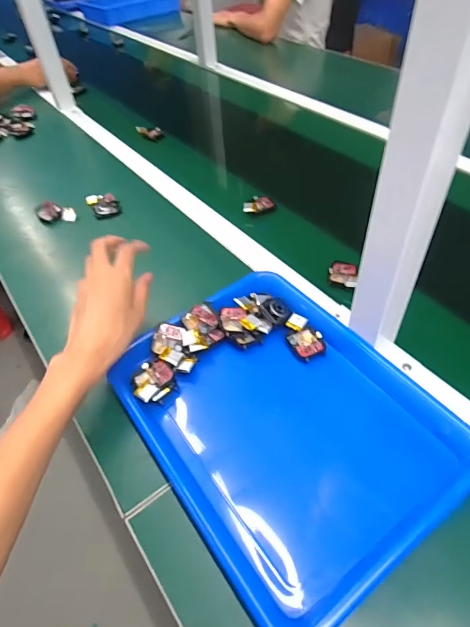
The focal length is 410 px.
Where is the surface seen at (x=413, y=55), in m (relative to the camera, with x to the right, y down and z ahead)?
(0.117, -0.169, 0.267)

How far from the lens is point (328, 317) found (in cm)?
47.9

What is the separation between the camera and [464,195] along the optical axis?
2.210 feet

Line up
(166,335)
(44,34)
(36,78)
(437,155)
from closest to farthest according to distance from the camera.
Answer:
(437,155) < (166,335) < (44,34) < (36,78)

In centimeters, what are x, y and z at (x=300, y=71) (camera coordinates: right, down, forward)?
(23.1, -85.0, 143.0)

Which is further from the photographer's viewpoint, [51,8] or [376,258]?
[51,8]

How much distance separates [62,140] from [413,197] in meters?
0.942

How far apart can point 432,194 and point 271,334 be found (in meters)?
0.236

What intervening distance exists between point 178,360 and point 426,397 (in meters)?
0.263

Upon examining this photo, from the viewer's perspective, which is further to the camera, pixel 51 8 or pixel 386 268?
pixel 51 8

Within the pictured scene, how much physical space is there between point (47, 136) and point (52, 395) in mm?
843

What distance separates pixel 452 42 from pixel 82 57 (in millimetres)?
1461

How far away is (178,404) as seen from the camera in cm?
45.3

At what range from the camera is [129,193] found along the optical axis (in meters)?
0.746

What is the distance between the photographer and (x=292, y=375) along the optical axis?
475mm

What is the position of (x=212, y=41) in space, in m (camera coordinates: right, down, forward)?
(-0.066, -0.786, 1.176)

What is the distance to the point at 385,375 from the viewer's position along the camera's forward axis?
1.427 feet

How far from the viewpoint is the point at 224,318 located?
0.501 meters

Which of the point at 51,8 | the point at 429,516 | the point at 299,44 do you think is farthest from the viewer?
the point at 51,8

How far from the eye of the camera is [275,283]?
1.735 feet

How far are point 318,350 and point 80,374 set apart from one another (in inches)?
10.21

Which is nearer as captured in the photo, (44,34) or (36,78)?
(44,34)

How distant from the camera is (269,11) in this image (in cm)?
126.0
